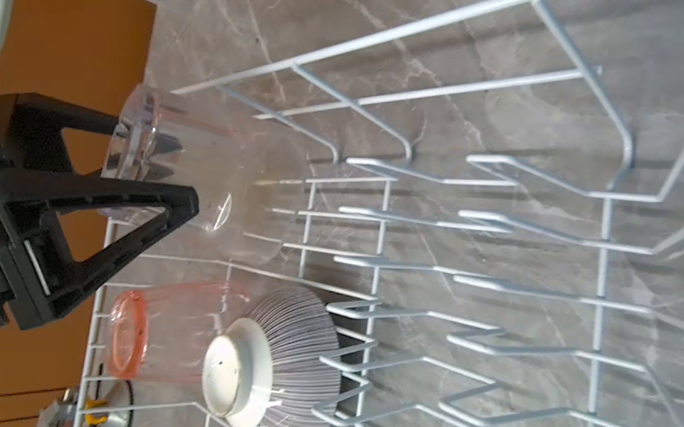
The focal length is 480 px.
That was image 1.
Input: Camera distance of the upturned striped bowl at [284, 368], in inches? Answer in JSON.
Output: {"result_in": 12.6}
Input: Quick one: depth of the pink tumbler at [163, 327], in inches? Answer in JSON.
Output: {"result_in": 15.0}
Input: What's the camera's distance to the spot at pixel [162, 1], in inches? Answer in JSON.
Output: {"result_in": 30.0}
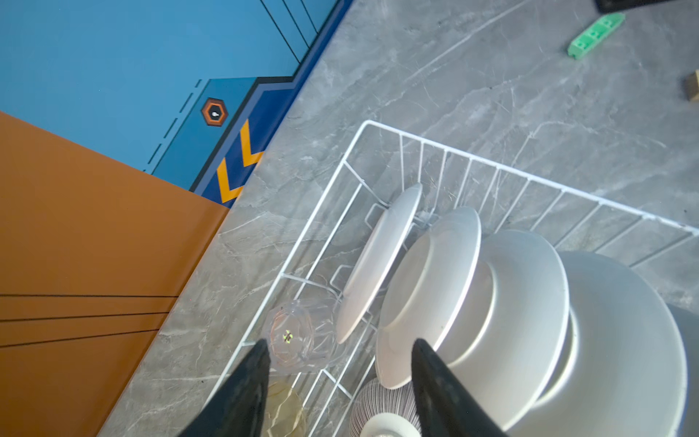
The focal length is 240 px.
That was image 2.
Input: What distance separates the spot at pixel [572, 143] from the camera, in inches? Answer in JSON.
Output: {"result_in": 12.2}
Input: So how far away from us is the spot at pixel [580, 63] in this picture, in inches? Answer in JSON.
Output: {"result_in": 13.0}
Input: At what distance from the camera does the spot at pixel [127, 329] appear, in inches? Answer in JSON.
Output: {"result_in": 18.0}
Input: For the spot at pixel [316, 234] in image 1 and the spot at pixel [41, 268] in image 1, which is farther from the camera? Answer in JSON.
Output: {"result": "spot at pixel [316, 234] in image 1"}
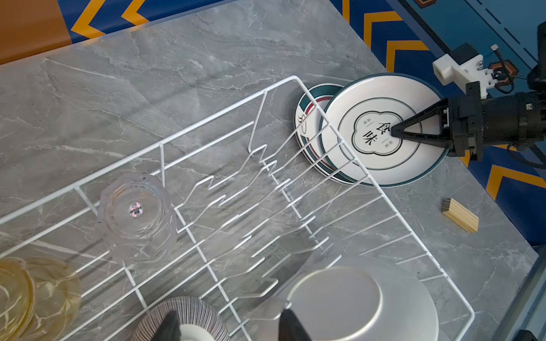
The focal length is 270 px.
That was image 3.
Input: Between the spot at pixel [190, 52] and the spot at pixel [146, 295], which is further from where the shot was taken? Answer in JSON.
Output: {"result": "spot at pixel [190, 52]"}
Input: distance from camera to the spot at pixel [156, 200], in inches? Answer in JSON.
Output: {"result_in": 9.6}
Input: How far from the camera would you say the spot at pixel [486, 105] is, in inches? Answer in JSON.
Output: {"result_in": 15.2}
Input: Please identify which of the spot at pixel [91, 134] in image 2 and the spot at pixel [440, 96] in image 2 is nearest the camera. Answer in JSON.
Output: {"result": "spot at pixel [91, 134] in image 2"}
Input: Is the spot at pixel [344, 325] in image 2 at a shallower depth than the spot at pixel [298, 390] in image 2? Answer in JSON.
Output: {"result": true}
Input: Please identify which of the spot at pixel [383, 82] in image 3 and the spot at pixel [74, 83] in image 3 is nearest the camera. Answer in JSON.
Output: {"result": "spot at pixel [74, 83] in image 3"}
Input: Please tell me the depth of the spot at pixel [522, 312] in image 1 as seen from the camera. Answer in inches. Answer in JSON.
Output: {"result_in": 10.6}
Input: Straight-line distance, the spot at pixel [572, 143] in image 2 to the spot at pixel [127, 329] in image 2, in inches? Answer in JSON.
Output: {"result_in": 30.0}
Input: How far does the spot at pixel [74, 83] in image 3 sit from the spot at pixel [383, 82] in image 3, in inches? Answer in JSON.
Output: {"result_in": 18.8}
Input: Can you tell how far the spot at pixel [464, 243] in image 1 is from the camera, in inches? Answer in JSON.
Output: {"result_in": 12.0}
